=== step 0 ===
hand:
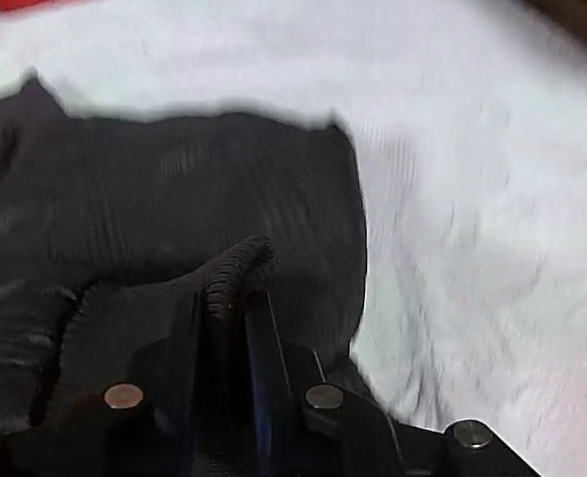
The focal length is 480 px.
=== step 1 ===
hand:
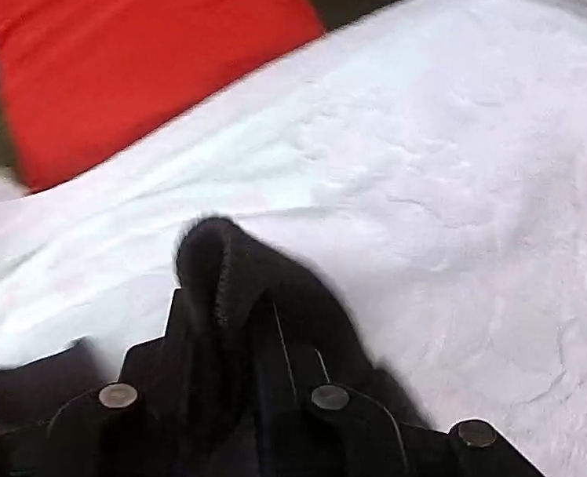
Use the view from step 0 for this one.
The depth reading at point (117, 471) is 6.5cm.
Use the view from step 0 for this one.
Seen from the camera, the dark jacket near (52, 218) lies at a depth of 24.4cm.
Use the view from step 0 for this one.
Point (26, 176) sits 27.5cm from the camera.
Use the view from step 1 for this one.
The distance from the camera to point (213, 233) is 15.1cm.
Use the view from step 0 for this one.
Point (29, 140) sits 30.0cm from the camera.
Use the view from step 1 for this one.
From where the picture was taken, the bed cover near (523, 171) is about 25.1cm away.
